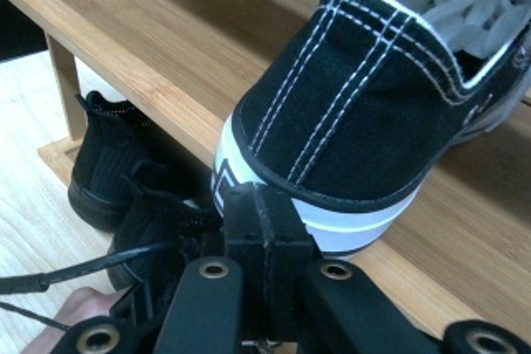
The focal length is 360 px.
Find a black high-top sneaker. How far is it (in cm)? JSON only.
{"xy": [399, 76], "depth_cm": 10.6}
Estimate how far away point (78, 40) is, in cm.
19.8
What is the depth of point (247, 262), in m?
0.081
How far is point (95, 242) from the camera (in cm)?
33.3
